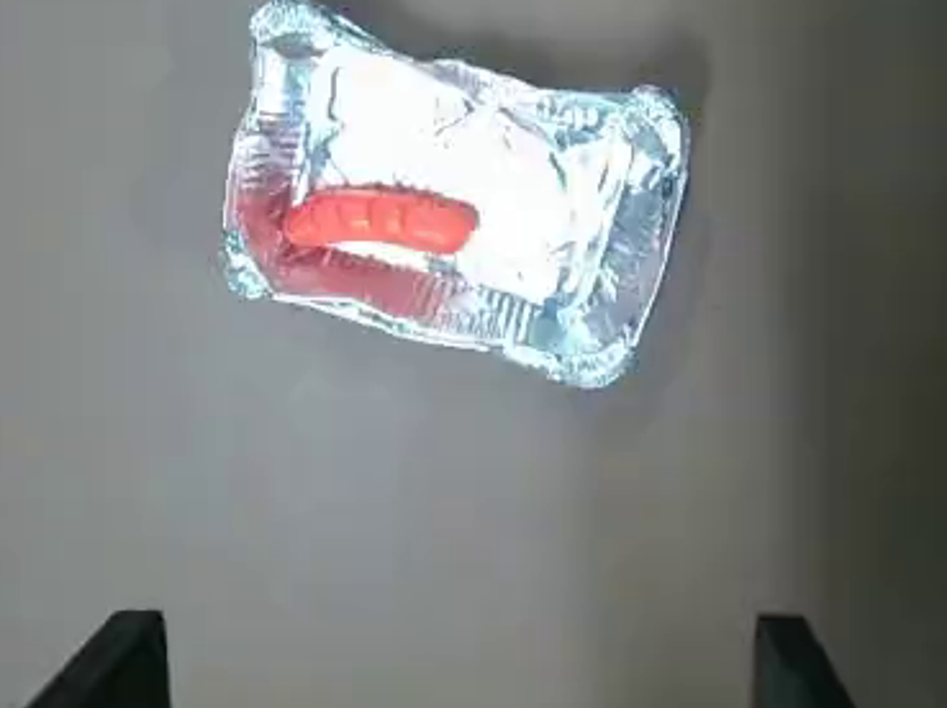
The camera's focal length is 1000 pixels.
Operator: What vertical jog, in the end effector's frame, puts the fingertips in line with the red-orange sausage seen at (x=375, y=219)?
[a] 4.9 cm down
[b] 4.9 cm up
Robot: [b]
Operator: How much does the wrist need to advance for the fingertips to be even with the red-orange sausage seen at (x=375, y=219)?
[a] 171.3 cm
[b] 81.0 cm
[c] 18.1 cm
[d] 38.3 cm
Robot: [d]
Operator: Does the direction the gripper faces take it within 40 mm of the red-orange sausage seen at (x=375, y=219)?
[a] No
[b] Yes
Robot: [a]
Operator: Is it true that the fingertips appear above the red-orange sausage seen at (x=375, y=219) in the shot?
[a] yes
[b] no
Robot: [b]
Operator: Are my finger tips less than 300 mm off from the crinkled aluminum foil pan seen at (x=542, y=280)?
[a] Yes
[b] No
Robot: [b]
